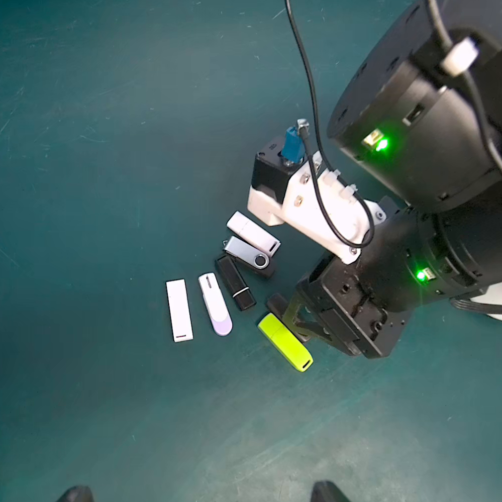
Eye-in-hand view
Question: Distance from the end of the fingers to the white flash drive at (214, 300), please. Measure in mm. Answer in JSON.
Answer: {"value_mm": 223}

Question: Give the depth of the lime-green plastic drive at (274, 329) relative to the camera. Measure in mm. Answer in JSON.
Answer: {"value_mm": 311}

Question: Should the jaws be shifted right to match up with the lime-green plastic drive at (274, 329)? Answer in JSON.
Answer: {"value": true}

